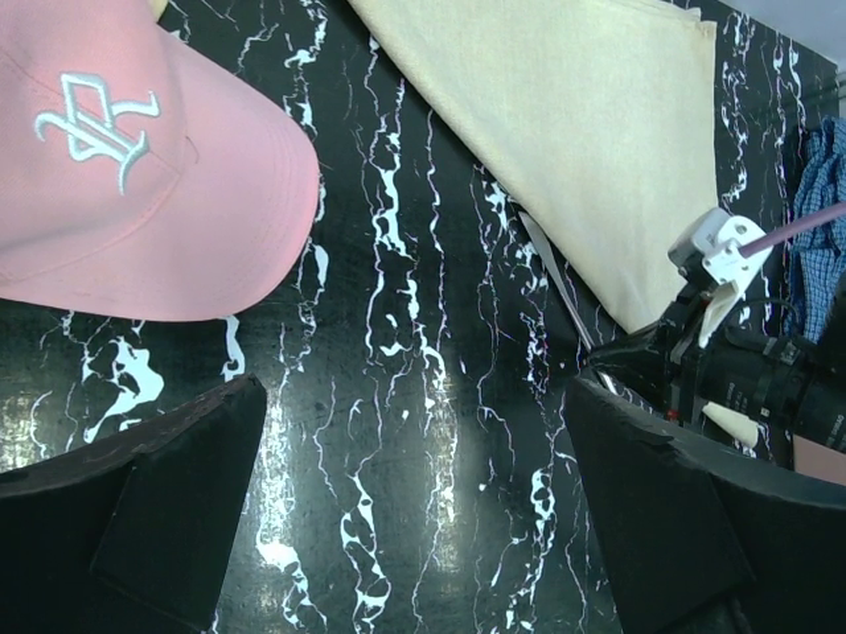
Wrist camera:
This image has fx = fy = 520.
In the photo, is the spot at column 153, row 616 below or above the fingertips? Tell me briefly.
In the photo, the spot at column 153, row 616 is below the fingertips.

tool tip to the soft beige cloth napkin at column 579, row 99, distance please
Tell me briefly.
It's 41.2 centimetres.

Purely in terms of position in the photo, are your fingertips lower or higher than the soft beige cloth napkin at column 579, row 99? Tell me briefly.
In the photo, the fingertips appear lower than the soft beige cloth napkin at column 579, row 99.

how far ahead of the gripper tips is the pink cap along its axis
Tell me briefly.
12.5 centimetres along the approach axis.

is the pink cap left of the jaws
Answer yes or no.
Yes

